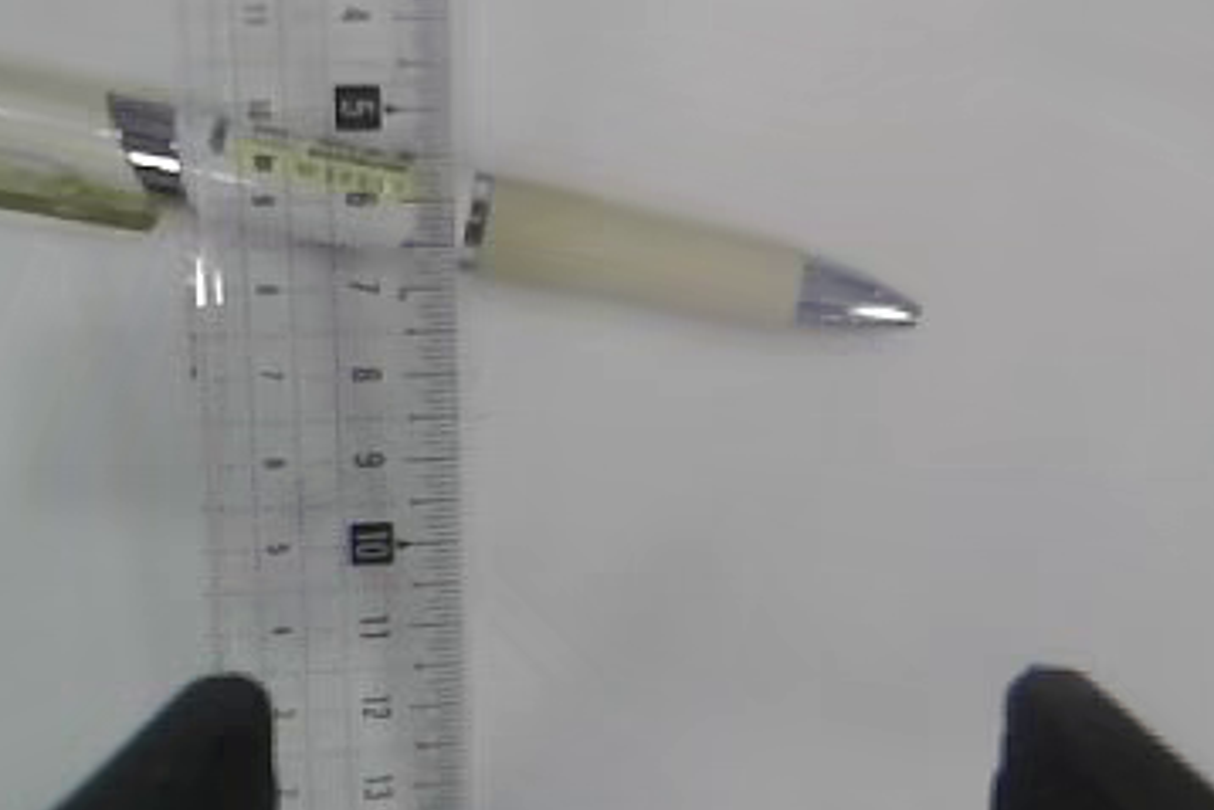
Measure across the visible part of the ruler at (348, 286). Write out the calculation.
Actual span: about 2.9 cm
Edges: (191, 293), (452, 282)
Span in the image = sqrt((452 - 191)^2 + (293 - 282)^2) = 261 px
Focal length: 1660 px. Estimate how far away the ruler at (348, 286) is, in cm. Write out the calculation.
Distance = focal length * actual span / span in the image = 1660 * 2.9 / 261 = 18.4 cm
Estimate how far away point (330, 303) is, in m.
0.189
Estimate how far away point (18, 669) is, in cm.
19.3
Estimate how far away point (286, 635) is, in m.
0.196
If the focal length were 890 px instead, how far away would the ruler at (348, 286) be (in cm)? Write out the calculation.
Distance = focal length * actual span / span in the image = 890 * 2.9 / 261 = 9.9 cm
